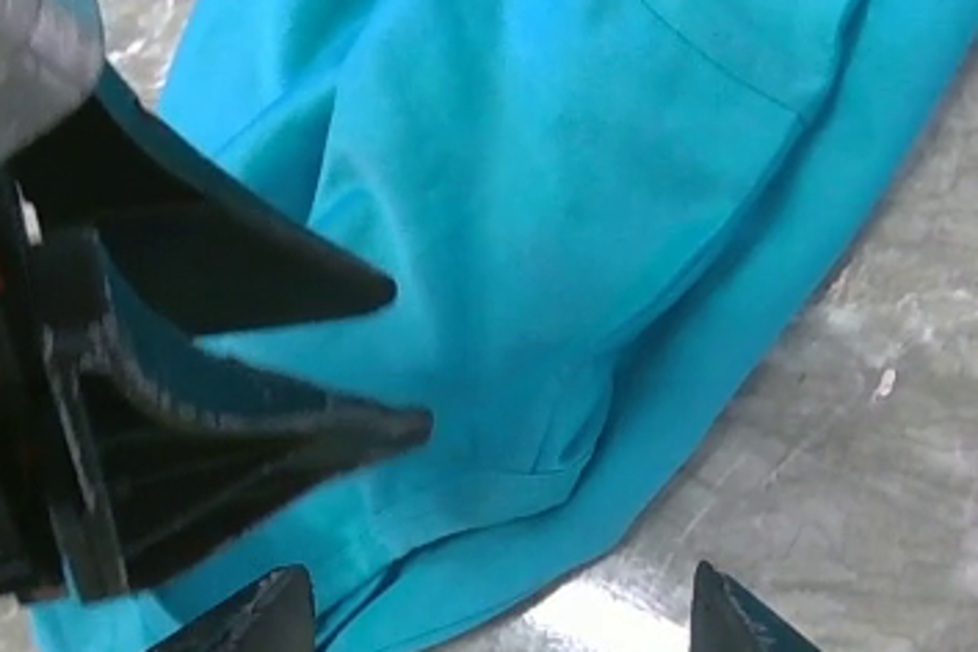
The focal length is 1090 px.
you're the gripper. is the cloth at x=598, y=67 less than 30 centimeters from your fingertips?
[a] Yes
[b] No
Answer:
[a]
